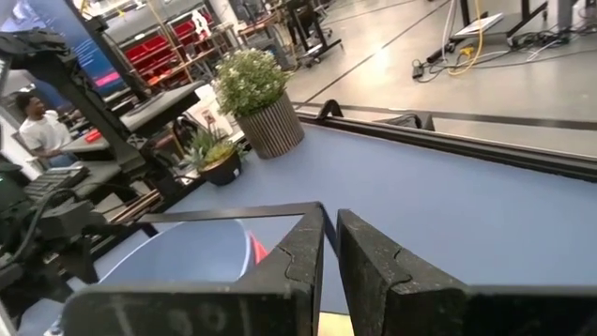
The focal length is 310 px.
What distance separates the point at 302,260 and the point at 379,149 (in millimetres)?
505

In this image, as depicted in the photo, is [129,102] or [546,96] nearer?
[129,102]

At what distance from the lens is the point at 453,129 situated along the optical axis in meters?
1.987

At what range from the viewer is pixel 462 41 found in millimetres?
2952

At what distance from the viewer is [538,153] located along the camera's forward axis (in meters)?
0.363

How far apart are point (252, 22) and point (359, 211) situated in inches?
197.32

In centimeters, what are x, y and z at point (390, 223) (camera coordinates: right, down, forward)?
(12.1, 7.3, 39.5)

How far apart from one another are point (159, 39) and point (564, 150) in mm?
5300

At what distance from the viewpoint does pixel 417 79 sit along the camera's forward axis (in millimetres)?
2840

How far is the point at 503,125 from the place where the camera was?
5.908ft

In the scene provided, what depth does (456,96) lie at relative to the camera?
230.6cm

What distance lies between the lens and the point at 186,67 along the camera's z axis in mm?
5020

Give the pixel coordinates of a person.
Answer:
[38, 126]

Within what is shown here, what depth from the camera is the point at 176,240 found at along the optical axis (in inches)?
10.94

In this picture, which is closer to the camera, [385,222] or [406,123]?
[385,222]

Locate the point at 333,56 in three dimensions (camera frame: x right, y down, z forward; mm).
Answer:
(537, -1688, 4619)

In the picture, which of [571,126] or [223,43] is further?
[223,43]

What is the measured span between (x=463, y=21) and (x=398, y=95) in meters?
1.183
